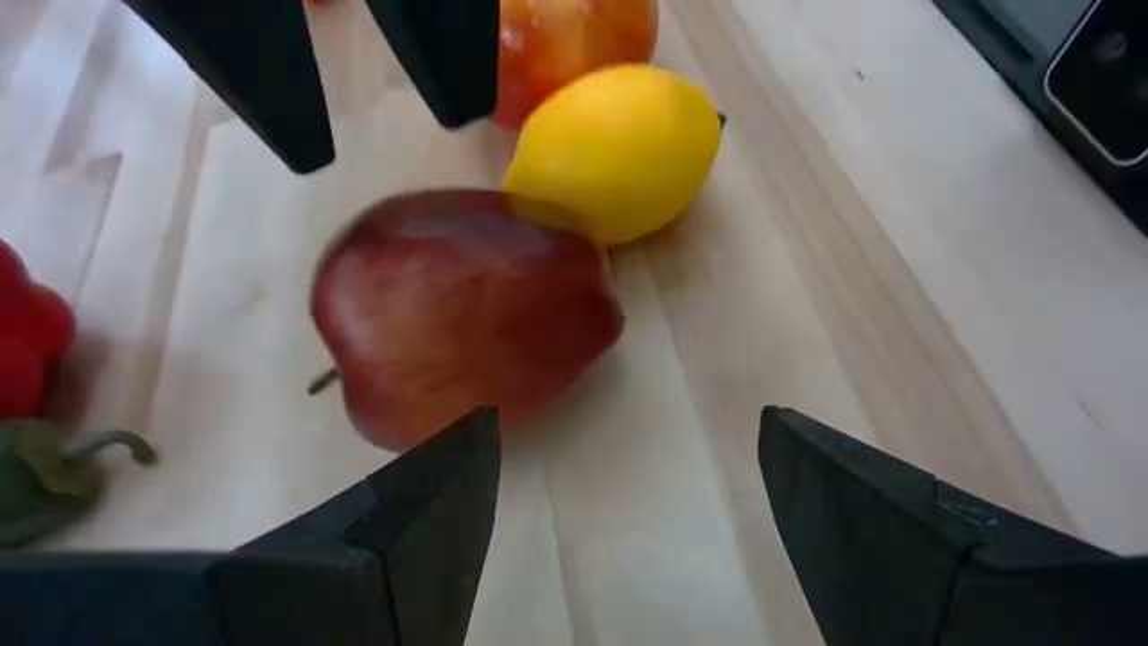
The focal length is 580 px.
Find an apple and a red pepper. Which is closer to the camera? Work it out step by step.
Apple: pixel (469, 311), depth ≈ 13.0 cm
Red pepper: pixel (38, 320), depth ≈ 19.0 cm
Compare the depths: 13.0 < 19.0
Closer: apple
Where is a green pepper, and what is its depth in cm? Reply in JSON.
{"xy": [49, 469], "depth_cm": 16.9}
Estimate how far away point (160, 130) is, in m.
0.28
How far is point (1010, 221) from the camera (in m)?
0.18
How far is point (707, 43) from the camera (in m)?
0.24
